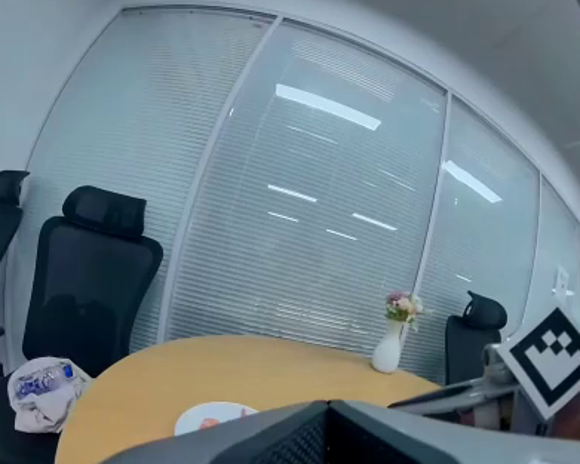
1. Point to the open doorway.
Not in frame
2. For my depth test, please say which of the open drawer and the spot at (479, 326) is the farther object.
Not in the image
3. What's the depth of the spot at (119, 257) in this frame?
Approx. 74.1 centimetres
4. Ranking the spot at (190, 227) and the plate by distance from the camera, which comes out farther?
The spot at (190, 227)
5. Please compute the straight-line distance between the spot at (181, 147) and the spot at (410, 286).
Approx. 120.4 centimetres
